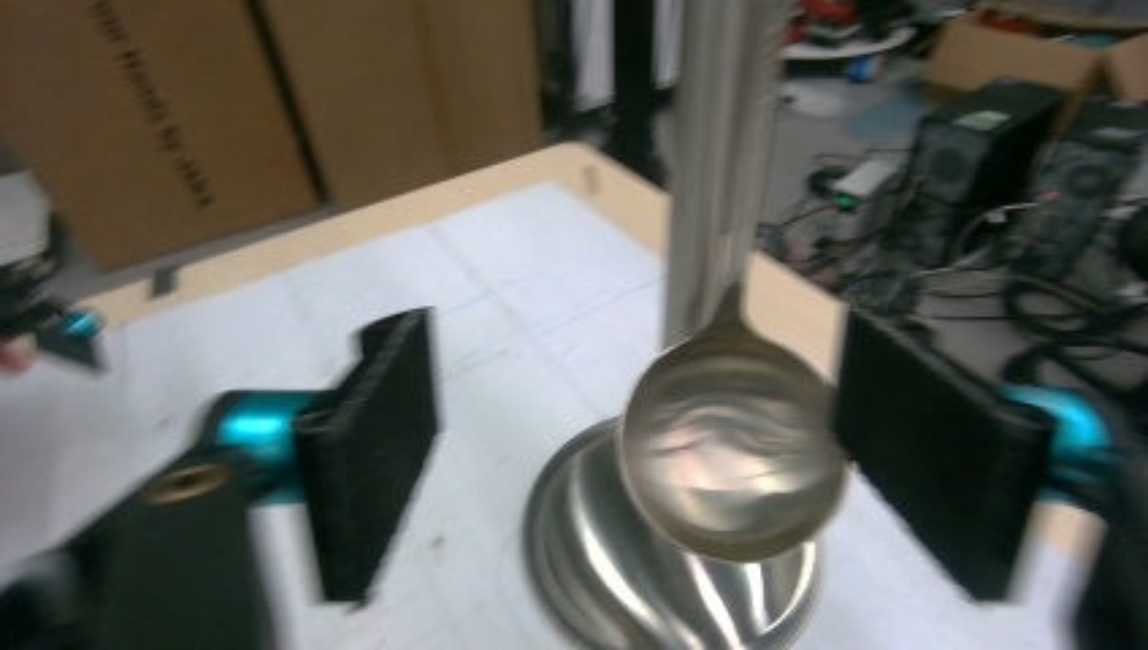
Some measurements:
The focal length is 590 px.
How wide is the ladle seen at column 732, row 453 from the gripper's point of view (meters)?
~0.069 m

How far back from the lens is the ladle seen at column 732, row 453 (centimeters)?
~18.3 cm

